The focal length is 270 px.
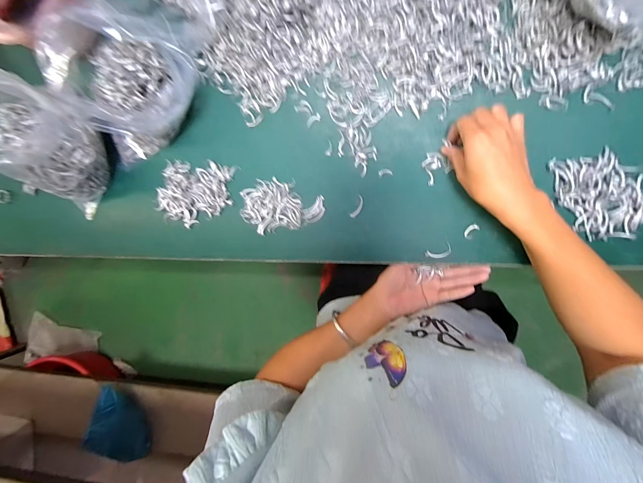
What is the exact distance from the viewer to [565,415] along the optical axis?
20.0 centimetres

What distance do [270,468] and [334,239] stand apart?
0.812 ft

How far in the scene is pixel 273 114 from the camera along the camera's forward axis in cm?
38.3

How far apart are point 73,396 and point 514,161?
158.0cm

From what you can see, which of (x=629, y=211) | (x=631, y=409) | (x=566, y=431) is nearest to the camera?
(x=566, y=431)

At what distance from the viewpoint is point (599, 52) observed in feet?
1.05

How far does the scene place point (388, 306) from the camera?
0.38 m

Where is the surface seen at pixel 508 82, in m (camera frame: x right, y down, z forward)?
(0.232, -0.197, 0.336)

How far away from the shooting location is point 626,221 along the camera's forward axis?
32.1 cm

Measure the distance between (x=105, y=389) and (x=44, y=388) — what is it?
16.51 inches

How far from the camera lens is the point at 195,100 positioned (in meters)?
0.40

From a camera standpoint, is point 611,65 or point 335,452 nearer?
point 335,452

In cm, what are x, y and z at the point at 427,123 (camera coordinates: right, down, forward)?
(13.7, -15.2, 35.2)

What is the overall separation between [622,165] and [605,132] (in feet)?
0.14

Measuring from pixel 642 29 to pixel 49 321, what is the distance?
6.623ft

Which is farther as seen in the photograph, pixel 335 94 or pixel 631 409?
pixel 335 94

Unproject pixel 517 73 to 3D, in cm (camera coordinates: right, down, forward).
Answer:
(24.1, -20.6, 33.4)

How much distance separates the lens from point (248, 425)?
0.24 metres

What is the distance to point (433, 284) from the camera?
15.02 inches

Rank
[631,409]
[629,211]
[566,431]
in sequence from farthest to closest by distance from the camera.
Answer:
1. [629,211]
2. [631,409]
3. [566,431]

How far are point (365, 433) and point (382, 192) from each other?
26.8 cm

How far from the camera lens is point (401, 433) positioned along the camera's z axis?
197 millimetres
